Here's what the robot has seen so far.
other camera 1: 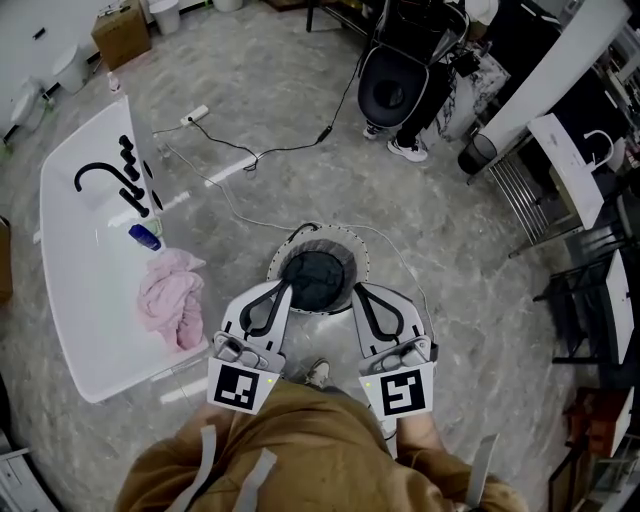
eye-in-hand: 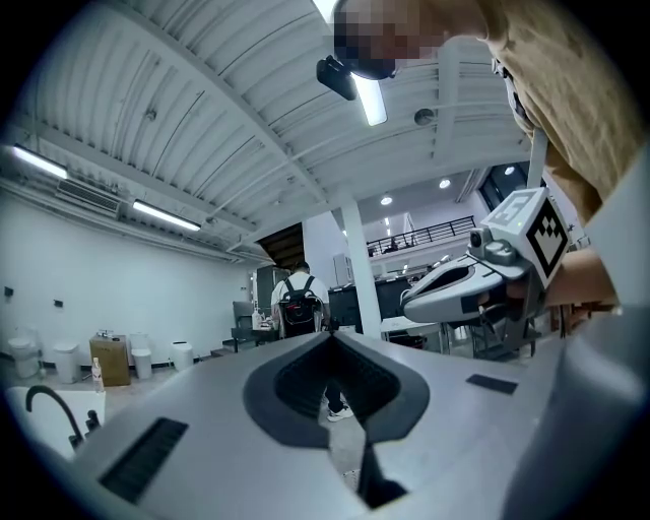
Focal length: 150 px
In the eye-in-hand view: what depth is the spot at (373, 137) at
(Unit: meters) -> Looks like 1.53 m.
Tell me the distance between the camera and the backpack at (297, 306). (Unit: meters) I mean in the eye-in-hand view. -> Somewhere near 1.15 m.
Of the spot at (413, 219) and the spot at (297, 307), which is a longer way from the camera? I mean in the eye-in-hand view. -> Farther: the spot at (413, 219)
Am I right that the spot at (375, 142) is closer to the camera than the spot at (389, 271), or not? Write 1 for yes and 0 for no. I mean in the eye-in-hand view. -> 1
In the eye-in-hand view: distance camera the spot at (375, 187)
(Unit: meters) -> Around 2.11 m.
